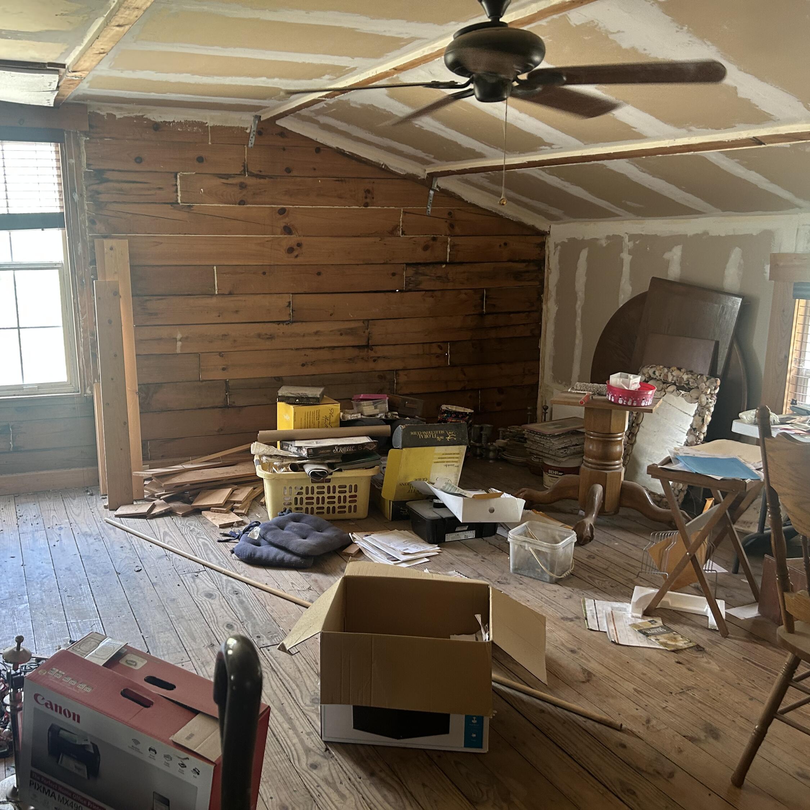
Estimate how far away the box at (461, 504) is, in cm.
423.8
